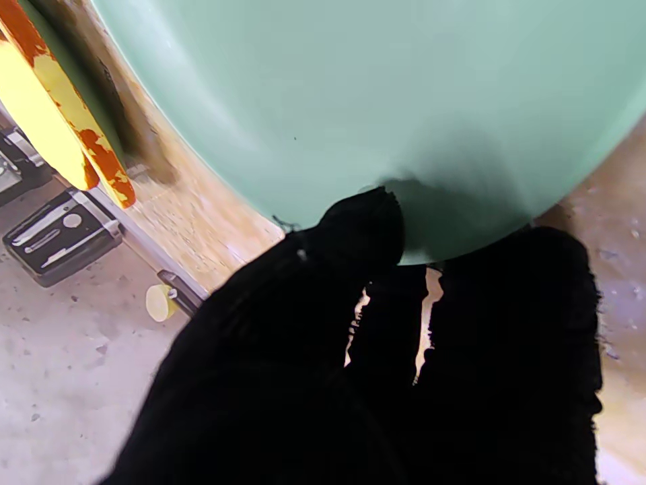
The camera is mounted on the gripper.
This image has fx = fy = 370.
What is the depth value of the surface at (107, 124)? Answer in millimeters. About 247 mm.
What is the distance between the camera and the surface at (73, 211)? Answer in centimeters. Roughly 50.9 cm.
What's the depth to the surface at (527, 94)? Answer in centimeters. It's about 7.9 cm away.
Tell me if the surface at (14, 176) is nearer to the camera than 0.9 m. yes
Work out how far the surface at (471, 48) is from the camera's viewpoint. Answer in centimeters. Close to 8.5 cm.
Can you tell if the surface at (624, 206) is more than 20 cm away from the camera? no
